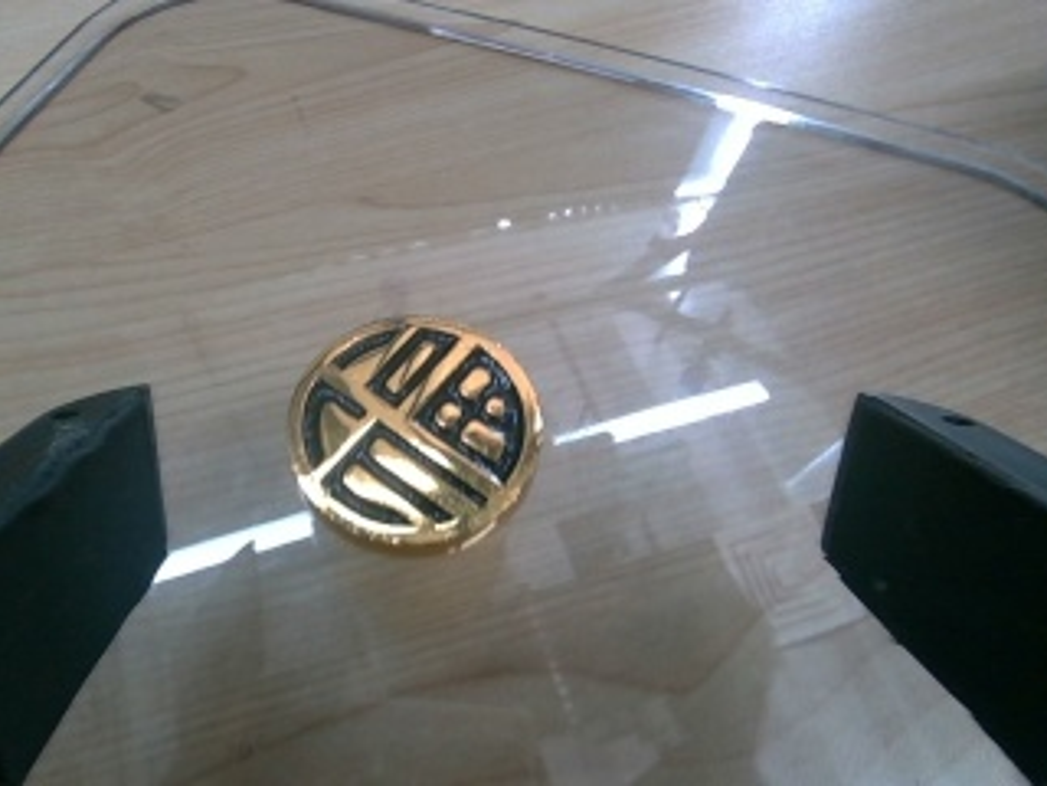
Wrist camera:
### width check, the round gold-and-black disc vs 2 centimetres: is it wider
yes

